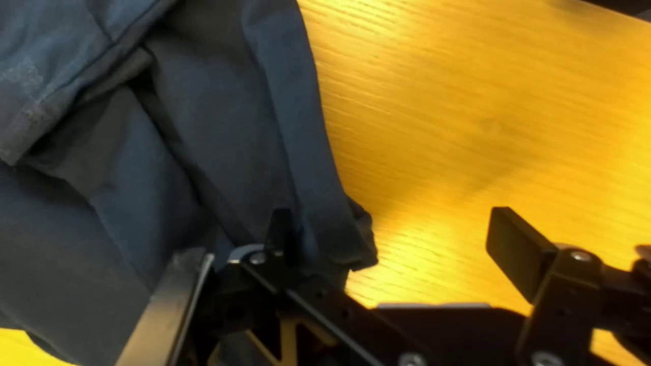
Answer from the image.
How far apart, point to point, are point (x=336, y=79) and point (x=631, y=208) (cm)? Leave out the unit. 17
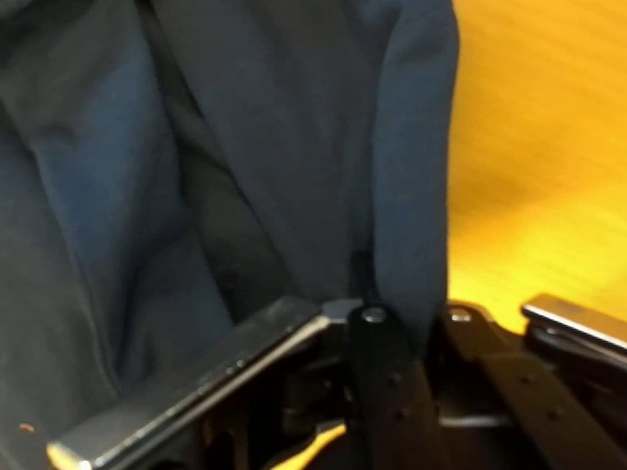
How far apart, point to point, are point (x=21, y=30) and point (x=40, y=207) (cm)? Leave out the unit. 6
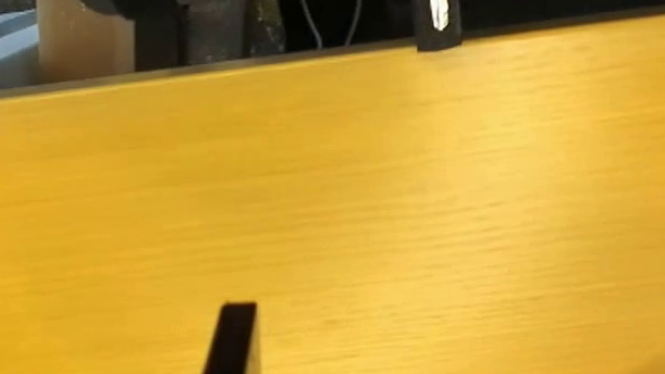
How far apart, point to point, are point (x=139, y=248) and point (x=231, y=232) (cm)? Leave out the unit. 5
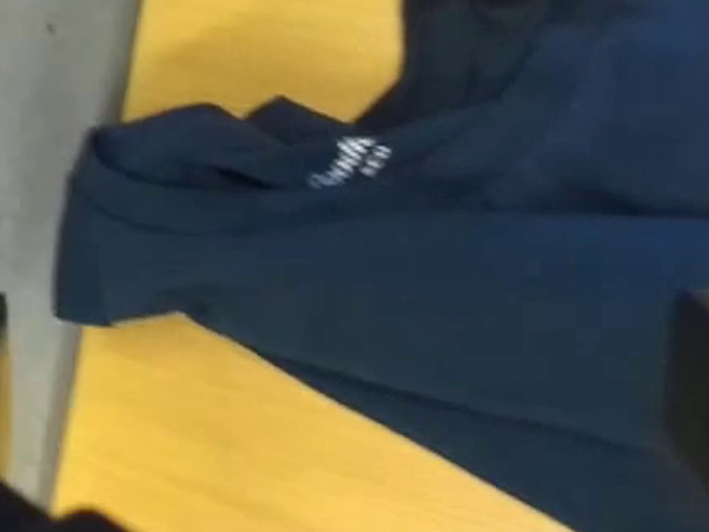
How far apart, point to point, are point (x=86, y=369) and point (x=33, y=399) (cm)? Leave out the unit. 2
